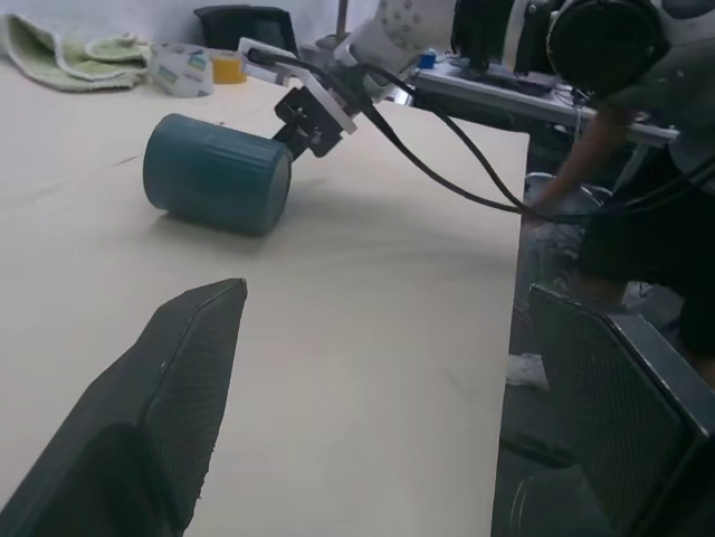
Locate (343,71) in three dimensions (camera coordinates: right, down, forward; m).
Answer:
(-0.011, -0.160, 0.353)

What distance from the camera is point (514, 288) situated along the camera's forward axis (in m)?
0.348

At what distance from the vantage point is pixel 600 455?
0.236 feet

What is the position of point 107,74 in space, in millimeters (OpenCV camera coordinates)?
(-360, -282, 630)

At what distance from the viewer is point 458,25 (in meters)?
0.311

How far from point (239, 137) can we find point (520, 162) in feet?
1.517

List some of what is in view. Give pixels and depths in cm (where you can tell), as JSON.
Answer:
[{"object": "mug", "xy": [218, 175], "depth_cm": 31.7}, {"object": "person", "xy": [646, 241]}]

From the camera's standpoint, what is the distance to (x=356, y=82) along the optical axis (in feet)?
1.171

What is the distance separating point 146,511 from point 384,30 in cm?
35.4

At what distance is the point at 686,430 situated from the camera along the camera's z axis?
2.26 inches

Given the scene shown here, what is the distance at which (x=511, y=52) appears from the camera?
0.304 m

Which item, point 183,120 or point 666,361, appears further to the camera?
point 183,120

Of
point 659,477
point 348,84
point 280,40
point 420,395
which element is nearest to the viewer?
point 659,477

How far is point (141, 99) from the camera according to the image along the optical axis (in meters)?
0.581

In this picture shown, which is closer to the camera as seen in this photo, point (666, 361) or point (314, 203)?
point (666, 361)

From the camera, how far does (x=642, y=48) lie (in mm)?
265

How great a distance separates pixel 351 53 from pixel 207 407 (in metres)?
0.340

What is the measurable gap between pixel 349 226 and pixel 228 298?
0.954ft
